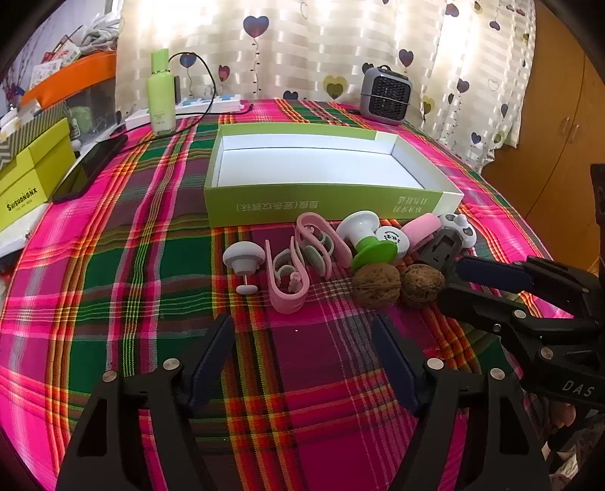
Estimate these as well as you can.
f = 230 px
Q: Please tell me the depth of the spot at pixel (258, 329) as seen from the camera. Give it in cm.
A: 12.2 cm
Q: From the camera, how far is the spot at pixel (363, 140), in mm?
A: 280 mm
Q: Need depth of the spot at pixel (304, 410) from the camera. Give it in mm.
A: 96 mm
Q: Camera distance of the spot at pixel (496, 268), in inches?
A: 4.5 in
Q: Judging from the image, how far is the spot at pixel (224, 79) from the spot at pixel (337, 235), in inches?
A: 22.0 in
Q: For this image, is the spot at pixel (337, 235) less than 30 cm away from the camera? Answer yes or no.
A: Yes
